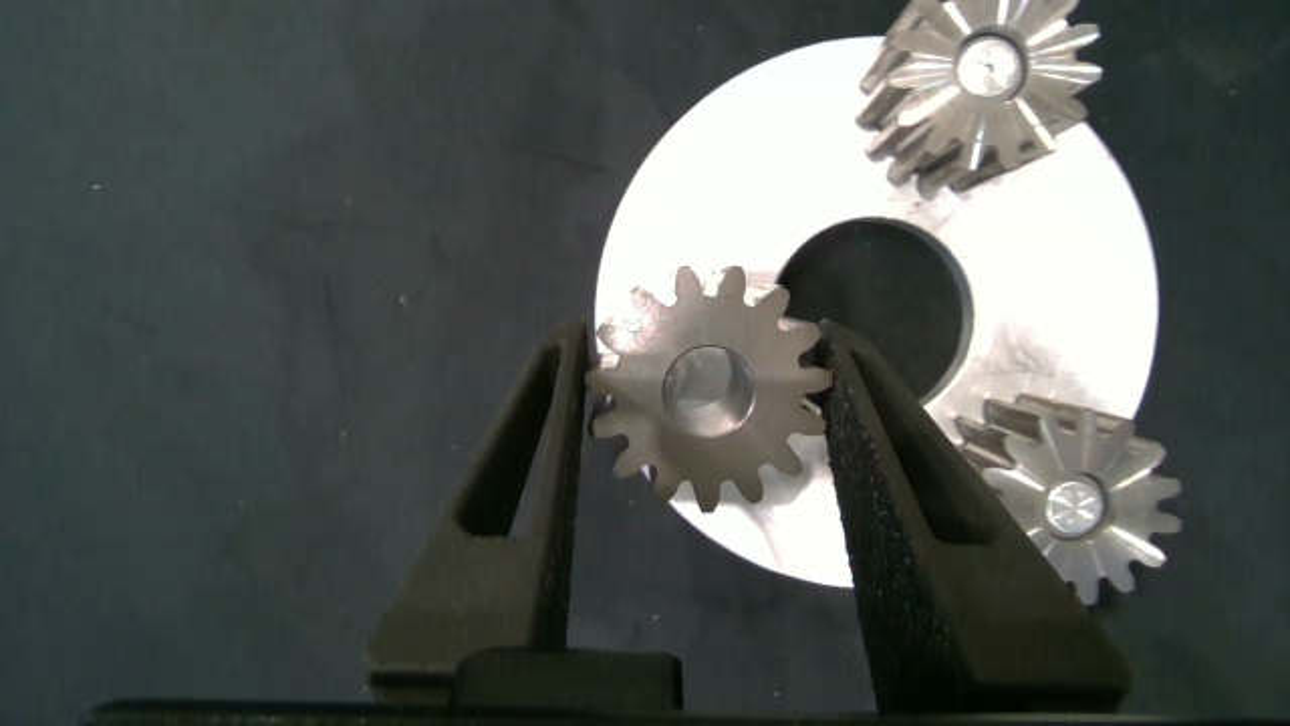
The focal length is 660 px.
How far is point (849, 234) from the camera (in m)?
0.169
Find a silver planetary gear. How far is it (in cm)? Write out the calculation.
Pixel: (714, 424)
Edges: (593, 390), (821, 390)
Apparent size = 821 - 593 = 228 px
True size: about 3.9 cm
Depth = focal length * true size / apparent size = 660 * 3.9 / 228 = 11.3 cm
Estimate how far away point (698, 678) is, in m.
0.181
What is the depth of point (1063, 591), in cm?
7.0
